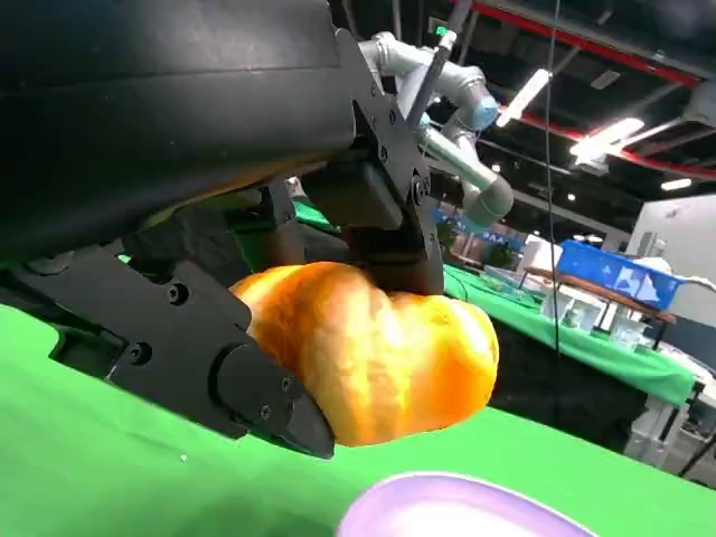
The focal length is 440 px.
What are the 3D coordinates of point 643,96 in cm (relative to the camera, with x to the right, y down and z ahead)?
(306.9, -191.4, 478.3)

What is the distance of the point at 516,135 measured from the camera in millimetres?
5709

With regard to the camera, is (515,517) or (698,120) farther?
(698,120)

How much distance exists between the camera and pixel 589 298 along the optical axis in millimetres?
897

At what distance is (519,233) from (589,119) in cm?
159.2

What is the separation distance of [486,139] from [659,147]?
77.89 inches

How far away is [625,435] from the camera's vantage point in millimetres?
823

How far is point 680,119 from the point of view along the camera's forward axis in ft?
14.460

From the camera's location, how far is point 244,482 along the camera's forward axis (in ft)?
0.709

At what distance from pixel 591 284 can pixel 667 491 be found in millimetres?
574

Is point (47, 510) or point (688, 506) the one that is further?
point (688, 506)

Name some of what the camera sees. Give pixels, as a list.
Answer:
- bread [374,363]

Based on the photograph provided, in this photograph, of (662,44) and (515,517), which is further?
(662,44)

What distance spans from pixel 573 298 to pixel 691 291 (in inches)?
17.77

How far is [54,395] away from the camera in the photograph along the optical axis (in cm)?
22.7

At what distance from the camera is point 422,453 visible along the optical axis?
1.042 feet

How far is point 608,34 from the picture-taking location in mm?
3855

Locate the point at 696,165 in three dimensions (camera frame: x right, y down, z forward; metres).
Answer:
(3.891, -1.239, 5.102)
